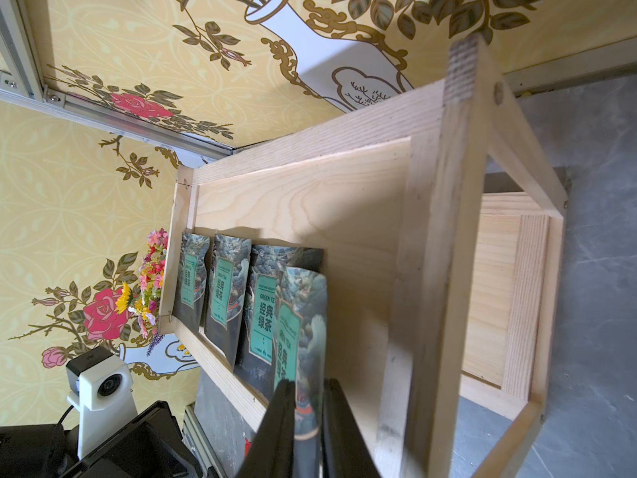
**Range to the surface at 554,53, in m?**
About 0.261 m.

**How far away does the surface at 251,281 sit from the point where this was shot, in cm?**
About 19.4 cm.

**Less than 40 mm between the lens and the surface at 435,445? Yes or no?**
No.

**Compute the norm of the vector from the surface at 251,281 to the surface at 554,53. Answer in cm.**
About 33.2 cm.

